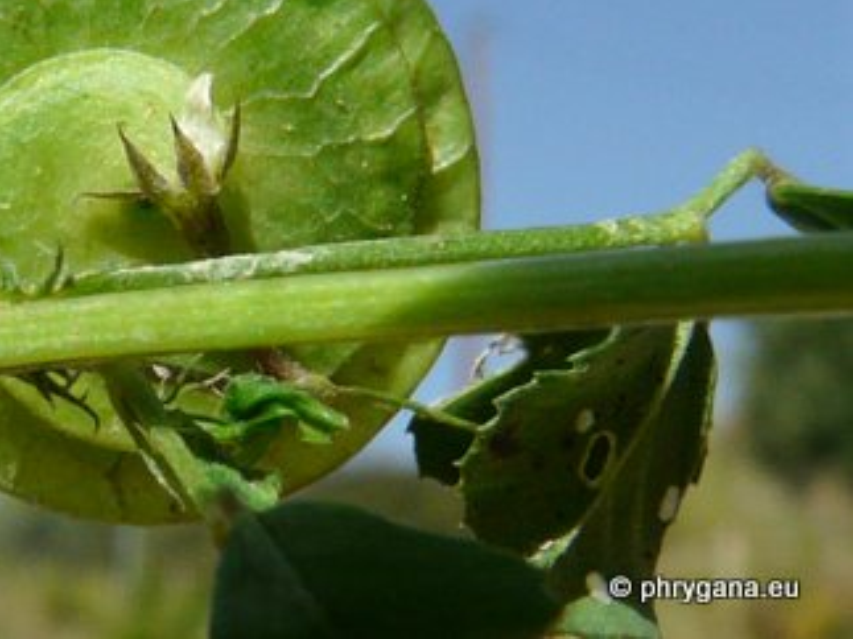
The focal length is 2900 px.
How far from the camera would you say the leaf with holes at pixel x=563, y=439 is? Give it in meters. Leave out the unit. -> 0.065
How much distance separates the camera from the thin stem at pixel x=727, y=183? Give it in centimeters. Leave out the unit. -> 6.3
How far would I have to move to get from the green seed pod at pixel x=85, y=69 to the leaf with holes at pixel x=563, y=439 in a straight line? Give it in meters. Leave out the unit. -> 0.014
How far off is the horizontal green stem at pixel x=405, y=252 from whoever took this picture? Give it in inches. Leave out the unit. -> 2.2
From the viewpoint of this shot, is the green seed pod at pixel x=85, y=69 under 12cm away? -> yes
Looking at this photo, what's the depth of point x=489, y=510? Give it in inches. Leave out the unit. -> 2.6
